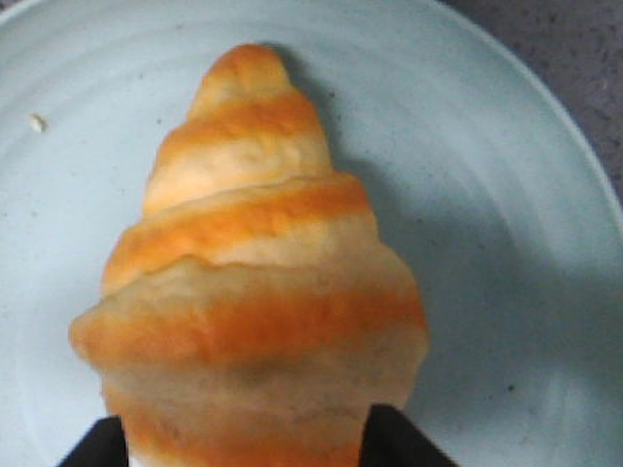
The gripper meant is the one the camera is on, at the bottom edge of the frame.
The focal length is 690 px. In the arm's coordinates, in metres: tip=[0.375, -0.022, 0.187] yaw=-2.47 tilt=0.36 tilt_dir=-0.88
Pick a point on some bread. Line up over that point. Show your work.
Bread: pixel (246, 333)
Spot straight below the gripper: (253, 424)
Offset right in the image ~ -0.001 m
Offset up in the image ~ 0.020 m
Image right, in the arm's axes = (cos(yaw), sin(yaw)) = (cos(-2.47), sin(-2.47)) = (-0.783, -0.622)
Image up, in the arm's axes = (-sin(yaw), cos(yaw)) = (0.622, -0.783)
Move = offset right * image right + offset up * image up = -0.001 * (-0.783, -0.622) + 0.020 * (0.622, -0.783) = (0.013, -0.015) m
Goal = tip + move = (0.375, -0.022) + (0.013, -0.015) = (0.388, -0.037) m
Distance to move = sqrt(0.013**2 + (-0.015)**2) = 0.01985 m
Lined up already (within 0.02 m)? 0.01985 < 0.02, so yes
